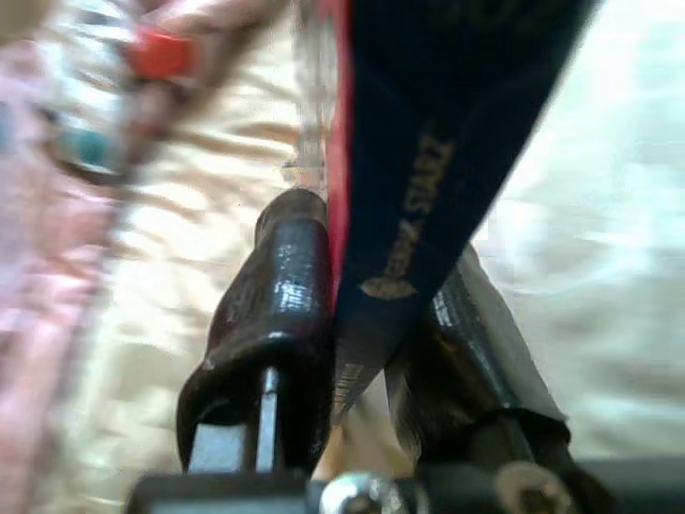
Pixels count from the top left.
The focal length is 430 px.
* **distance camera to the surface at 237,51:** 371 mm
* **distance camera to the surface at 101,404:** 249 mm
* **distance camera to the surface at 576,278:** 167 mm
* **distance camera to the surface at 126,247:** 315 mm
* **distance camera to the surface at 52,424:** 251 mm
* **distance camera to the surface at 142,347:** 257 mm
